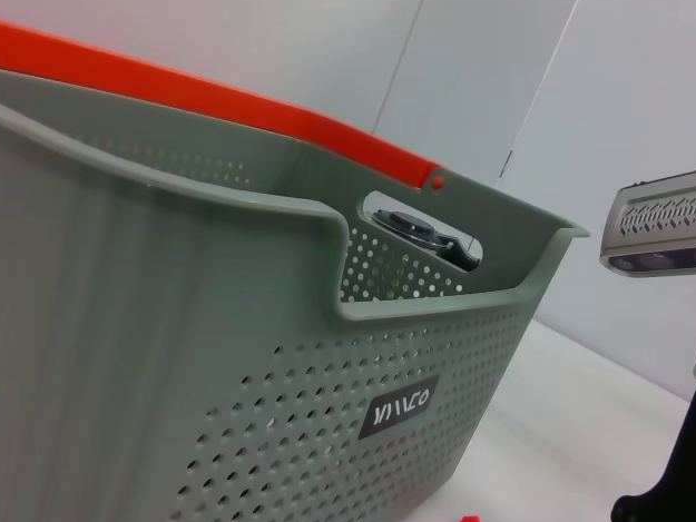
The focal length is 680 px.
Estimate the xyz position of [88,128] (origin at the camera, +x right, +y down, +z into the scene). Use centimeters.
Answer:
(-15.4, -7.9, 40.5)

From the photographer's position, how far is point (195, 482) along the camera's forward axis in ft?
0.728

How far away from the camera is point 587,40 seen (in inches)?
36.06

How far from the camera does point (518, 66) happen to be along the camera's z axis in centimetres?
87.5

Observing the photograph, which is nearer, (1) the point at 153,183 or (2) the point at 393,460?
(1) the point at 153,183

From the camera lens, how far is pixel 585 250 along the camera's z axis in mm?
942

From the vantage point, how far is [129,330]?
0.180 m

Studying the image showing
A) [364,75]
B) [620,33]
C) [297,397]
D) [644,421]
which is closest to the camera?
[297,397]

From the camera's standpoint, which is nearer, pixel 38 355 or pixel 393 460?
pixel 38 355

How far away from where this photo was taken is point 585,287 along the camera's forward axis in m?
0.944

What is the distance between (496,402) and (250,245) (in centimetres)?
49.2

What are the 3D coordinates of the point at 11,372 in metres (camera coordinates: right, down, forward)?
(-0.095, 0.031, 0.192)

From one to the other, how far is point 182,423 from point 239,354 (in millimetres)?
26

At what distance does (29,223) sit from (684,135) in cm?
86.2

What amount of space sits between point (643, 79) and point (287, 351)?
810 mm

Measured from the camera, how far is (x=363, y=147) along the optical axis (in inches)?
20.90

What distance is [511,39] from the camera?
2.715 ft

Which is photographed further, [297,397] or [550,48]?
[550,48]

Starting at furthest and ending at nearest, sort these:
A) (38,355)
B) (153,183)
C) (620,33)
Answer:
(620,33) → (38,355) → (153,183)

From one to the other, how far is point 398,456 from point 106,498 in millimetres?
168

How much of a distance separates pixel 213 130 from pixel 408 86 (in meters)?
0.285

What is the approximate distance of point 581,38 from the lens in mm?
920

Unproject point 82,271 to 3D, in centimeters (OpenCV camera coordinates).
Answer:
(-6.8, 0.3, 17.5)
